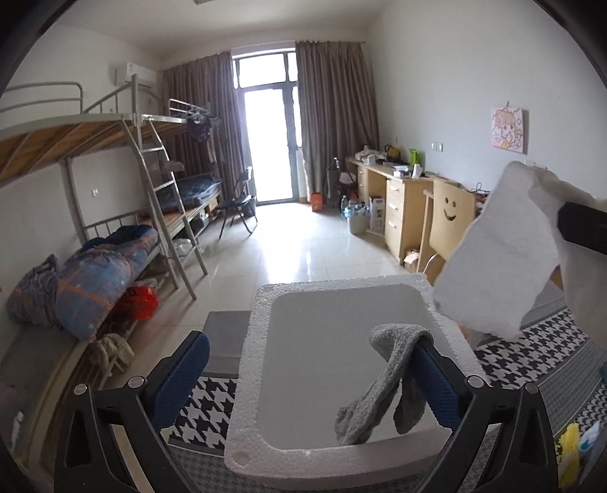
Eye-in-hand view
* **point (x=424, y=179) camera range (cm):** 153
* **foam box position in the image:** (x=250, y=379)
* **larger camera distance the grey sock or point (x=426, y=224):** point (x=426, y=224)
